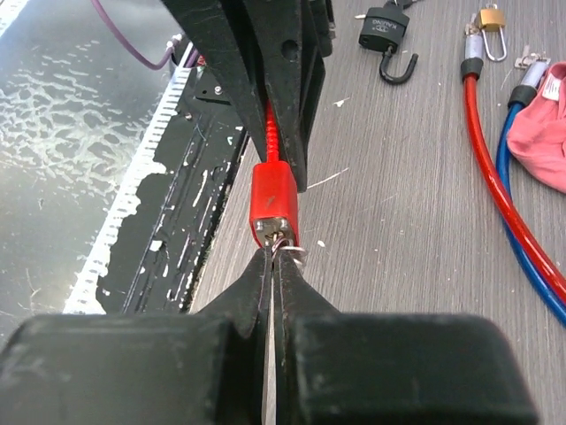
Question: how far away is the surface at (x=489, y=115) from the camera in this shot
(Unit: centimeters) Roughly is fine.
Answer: 41

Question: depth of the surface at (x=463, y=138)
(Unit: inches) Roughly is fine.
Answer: 16

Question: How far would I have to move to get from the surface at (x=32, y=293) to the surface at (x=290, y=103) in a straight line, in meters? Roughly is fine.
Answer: 0.38

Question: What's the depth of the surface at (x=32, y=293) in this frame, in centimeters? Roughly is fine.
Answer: 38

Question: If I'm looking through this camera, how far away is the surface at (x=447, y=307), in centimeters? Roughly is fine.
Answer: 33

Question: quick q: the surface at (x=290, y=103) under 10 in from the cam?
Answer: yes

